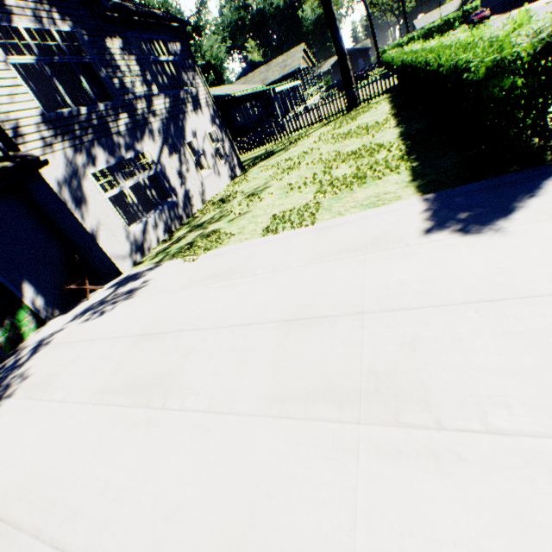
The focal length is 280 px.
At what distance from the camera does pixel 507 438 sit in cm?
178

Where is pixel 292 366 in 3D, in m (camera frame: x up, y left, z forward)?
(-0.96, -0.18, 2.95)

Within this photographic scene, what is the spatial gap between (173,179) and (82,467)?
9997 millimetres

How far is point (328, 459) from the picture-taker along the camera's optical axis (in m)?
2.09

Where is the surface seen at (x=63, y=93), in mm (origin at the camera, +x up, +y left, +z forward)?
(5055, 5892, 7648)

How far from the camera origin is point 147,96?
10.3m

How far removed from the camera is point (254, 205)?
348 inches

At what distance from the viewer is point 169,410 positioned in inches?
123

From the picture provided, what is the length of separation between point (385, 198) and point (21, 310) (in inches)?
360

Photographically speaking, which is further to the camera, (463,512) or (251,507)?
(251,507)

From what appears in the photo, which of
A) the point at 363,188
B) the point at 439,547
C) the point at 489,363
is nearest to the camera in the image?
the point at 439,547

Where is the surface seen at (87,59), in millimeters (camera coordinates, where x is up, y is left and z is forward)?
(6613, 5745, 8414)

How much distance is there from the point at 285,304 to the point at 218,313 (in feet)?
3.89

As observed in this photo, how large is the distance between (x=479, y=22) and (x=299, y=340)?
58752 mm

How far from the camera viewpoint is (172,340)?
14.1 feet

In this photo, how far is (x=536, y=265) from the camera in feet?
9.05

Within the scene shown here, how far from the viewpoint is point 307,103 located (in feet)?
107

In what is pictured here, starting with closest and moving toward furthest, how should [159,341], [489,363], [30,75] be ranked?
1. [489,363]
2. [159,341]
3. [30,75]

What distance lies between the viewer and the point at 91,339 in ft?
18.0

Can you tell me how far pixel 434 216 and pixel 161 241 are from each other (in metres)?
8.50

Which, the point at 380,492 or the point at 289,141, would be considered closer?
the point at 380,492

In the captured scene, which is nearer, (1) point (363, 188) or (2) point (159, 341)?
(2) point (159, 341)

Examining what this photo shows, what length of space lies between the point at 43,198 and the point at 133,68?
20.0ft
